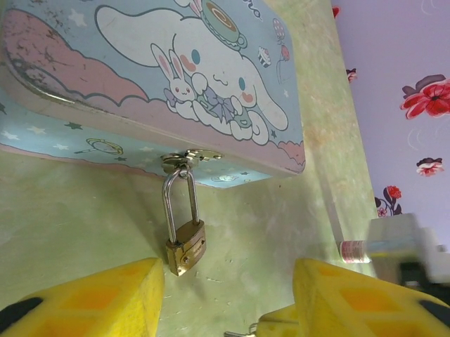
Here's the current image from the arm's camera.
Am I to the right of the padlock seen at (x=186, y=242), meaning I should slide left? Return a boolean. true
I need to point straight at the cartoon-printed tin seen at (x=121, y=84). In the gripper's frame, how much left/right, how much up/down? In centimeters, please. left 4.0 cm, up 5.0 cm
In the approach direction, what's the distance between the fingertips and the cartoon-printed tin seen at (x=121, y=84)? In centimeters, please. about 3.5 cm
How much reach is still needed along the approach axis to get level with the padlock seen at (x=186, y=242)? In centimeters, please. about 5.8 cm
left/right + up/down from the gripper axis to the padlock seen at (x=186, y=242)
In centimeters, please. left 2.6 cm, down 5.2 cm
